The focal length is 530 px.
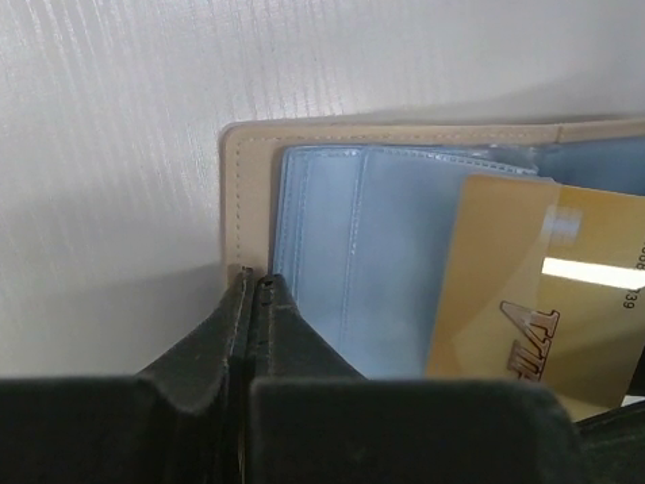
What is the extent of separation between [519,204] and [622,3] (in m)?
0.09

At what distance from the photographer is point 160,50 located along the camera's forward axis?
0.393 feet

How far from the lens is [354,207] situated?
0.492ft

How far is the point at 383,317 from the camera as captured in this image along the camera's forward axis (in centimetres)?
16.2

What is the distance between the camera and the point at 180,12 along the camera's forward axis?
0.12 metres

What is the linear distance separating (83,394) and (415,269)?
0.439 feet

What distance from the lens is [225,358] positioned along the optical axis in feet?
0.28

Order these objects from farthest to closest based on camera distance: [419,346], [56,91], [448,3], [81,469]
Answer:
[419,346], [448,3], [56,91], [81,469]

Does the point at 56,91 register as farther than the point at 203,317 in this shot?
No

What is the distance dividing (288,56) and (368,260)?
0.06m

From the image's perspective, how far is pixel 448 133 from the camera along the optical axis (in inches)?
6.14

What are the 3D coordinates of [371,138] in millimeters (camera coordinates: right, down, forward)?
(13, -29, 148)

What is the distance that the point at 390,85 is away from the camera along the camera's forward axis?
0.15 metres

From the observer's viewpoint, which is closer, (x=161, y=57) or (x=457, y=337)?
(x=161, y=57)

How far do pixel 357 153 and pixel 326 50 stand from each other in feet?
0.09

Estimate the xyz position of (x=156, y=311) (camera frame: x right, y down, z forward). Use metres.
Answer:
(-0.046, 0.019, 0.143)

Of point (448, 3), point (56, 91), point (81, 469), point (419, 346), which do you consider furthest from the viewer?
point (419, 346)

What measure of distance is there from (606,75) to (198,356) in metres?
0.17

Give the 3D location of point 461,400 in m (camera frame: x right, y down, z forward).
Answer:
(0.008, 0.010, 0.033)

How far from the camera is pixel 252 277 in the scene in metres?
0.14

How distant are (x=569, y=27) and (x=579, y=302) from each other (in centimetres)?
8.7

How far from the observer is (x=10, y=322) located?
12.8cm

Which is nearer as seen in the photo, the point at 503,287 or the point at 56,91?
the point at 56,91
